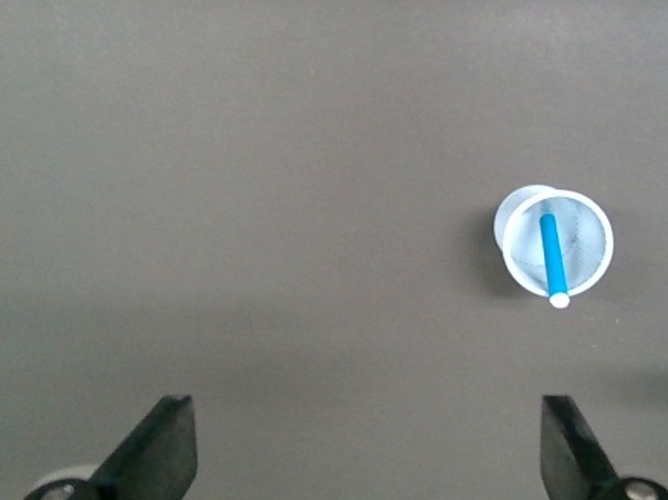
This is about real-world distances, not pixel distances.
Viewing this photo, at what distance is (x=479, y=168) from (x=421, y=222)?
0.08 metres

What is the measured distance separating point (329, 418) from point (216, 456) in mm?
130

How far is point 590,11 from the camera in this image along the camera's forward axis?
514 millimetres

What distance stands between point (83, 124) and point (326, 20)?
10.35 inches

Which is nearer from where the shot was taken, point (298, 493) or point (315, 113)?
point (315, 113)

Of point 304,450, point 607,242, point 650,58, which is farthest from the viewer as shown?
point 304,450

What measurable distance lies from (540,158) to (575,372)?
219 mm

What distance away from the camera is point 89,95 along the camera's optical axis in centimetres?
59.8

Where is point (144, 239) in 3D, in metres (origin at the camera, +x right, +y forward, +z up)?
(-0.190, 0.620, 0.012)

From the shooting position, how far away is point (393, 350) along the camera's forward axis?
606 mm

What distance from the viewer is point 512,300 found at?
57.8 centimetres

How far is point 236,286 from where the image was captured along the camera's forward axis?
2.020ft

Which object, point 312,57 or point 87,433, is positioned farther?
point 87,433

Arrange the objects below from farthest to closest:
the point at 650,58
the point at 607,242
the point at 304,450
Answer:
the point at 304,450, the point at 650,58, the point at 607,242

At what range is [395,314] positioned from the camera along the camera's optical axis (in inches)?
23.55

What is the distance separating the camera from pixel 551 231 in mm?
504

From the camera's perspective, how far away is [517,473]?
0.61 m

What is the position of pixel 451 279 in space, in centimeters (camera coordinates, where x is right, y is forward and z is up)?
(11.7, 58.3, -2.8)

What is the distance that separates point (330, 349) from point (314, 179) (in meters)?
0.17

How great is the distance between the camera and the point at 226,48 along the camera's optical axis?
1.869ft

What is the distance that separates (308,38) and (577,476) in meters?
0.51

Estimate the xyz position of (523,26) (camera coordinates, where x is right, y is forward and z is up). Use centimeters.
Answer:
(17.7, 52.6, 20.9)
